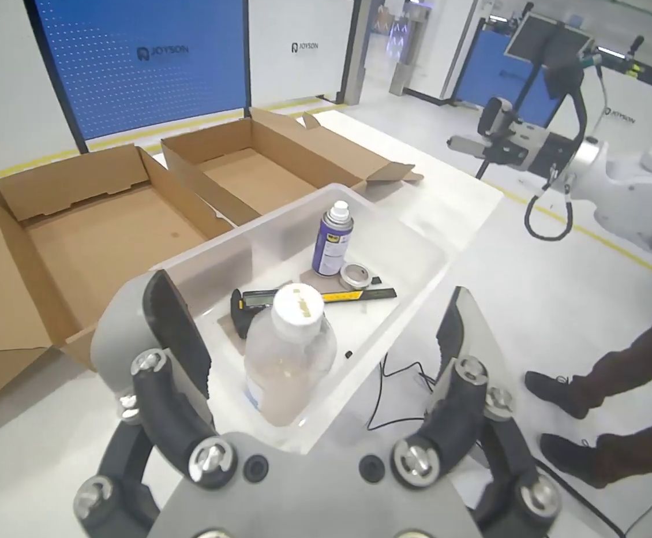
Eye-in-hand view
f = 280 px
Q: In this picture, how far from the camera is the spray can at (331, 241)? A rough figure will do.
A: 0.4 m
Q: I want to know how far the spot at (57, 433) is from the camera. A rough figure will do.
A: 0.2 m
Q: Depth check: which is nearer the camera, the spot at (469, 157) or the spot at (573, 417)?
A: The spot at (573, 417)
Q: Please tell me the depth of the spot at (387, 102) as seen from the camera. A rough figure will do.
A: 3.9 m
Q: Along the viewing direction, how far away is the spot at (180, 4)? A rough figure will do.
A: 1.8 m
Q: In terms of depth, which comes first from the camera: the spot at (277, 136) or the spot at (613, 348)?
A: The spot at (277, 136)
